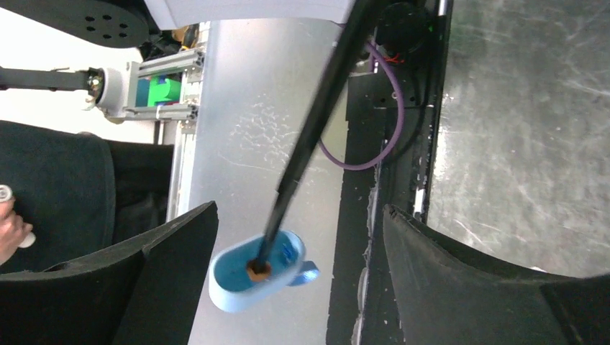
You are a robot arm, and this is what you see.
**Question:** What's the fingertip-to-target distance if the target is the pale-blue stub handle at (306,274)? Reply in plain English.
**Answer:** 5.5 cm, roughly.

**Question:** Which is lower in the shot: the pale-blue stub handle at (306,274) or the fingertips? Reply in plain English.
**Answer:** The pale-blue stub handle at (306,274) is lower in the shot.

